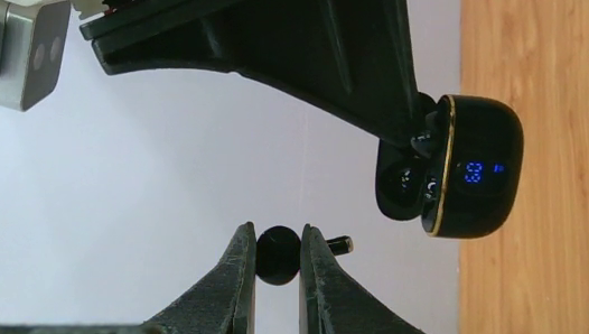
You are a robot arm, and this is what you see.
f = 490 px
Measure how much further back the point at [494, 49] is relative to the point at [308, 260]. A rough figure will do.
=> approx. 554 mm
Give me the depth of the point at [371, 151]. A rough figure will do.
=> approx. 719 mm
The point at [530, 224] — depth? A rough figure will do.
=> approx. 531 mm
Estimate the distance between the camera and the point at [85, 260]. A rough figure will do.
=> approx. 628 mm
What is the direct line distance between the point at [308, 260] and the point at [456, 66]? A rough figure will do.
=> approx. 734 mm
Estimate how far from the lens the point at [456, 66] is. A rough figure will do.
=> approx. 778 mm
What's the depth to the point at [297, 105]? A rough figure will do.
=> approx. 717 mm
